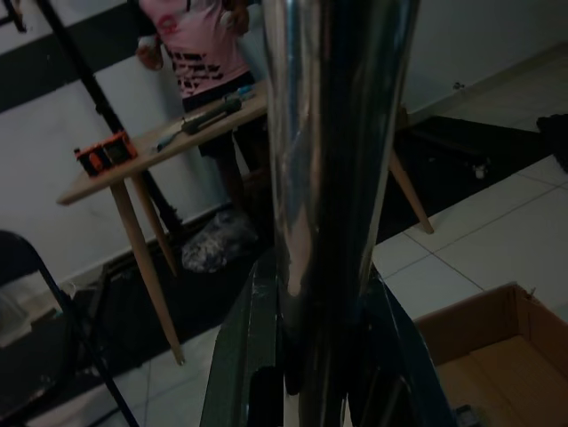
Prompt: Which of pixel (331, 332) or pixel (529, 302) is the shorter distance from the camera?
A: pixel (529, 302) B: pixel (331, 332)
Response: B: pixel (331, 332)

Prompt: Say which is more distant from the camera: pixel (330, 358) or pixel (145, 267).
A: pixel (145, 267) B: pixel (330, 358)
Response: A: pixel (145, 267)

Prompt: Need the camera-distance difference: pixel (126, 154) minus pixel (277, 323).
A: 27.9 cm B: 103.6 cm C: 14.5 cm D: 53.7 cm
Response: B: 103.6 cm

